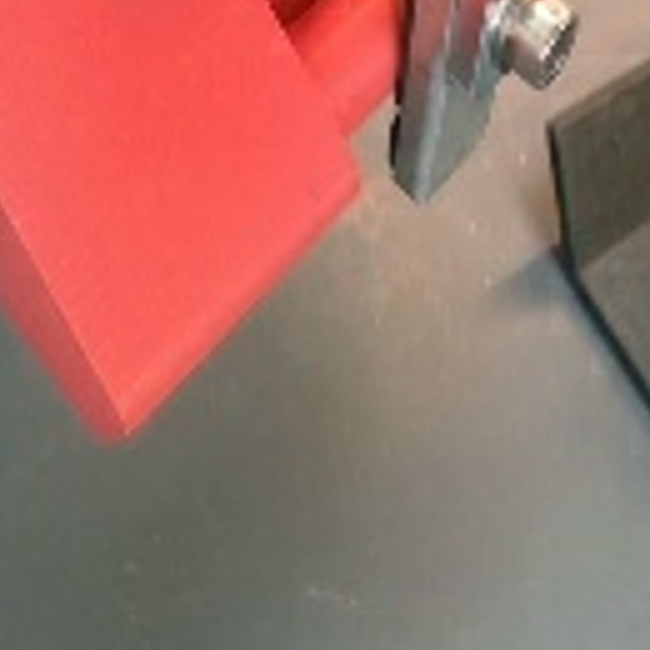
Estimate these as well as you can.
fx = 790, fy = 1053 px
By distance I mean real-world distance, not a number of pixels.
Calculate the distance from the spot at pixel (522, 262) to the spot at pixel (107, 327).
20.6 cm
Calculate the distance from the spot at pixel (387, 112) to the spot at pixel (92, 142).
21.3 cm
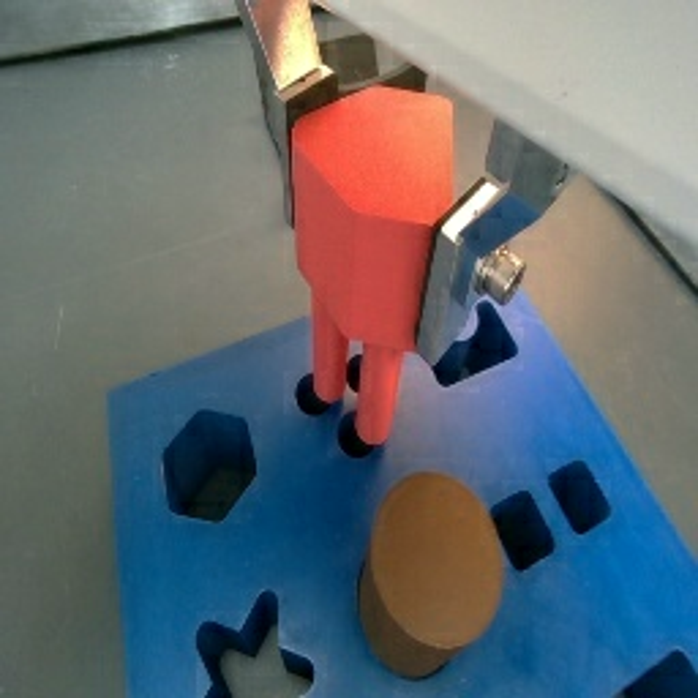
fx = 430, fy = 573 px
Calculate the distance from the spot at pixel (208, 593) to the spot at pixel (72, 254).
24.2 cm
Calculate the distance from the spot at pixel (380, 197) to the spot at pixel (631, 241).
32.9 cm
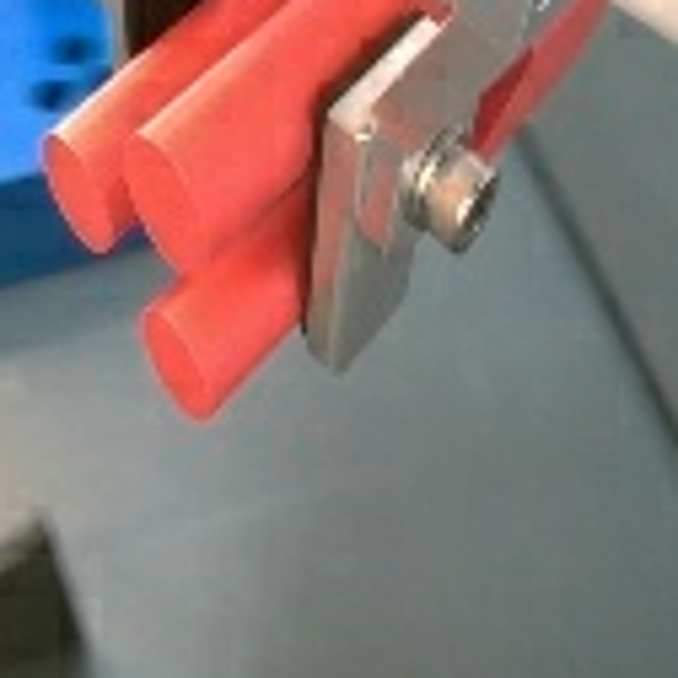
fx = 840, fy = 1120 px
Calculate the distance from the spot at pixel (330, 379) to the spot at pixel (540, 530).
9.9 cm
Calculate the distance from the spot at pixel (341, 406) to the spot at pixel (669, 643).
14.3 cm
